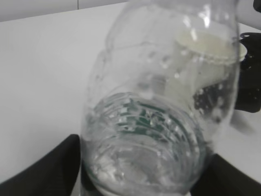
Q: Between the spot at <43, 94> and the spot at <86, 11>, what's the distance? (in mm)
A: 320
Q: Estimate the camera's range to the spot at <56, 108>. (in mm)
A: 214
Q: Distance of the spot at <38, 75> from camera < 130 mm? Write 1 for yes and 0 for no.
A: 0
